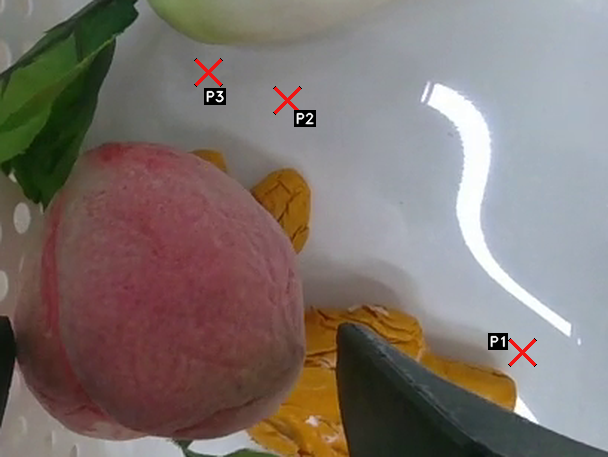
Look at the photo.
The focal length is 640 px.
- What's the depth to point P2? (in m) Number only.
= 0.195
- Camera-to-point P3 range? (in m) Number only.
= 0.194
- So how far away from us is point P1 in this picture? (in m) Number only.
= 0.214
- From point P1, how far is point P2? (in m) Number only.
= 0.108
